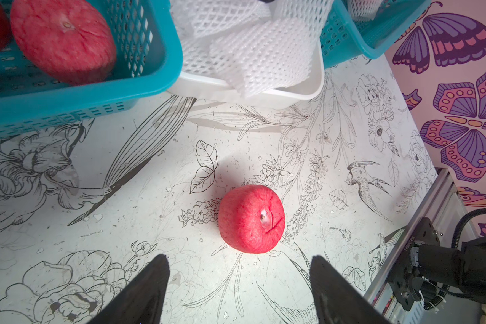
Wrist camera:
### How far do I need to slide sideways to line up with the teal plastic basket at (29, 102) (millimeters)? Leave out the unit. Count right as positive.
-115

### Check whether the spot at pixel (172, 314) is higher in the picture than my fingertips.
no

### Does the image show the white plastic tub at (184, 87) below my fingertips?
no

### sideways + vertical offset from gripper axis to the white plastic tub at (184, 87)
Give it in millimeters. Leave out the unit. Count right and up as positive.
[-65, 62]

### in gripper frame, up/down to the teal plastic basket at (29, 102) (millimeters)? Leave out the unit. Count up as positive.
69

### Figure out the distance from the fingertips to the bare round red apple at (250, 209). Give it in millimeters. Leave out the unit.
89

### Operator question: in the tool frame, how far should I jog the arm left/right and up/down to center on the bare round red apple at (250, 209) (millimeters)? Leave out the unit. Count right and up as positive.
[9, -35]

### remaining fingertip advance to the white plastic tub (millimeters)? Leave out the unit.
165

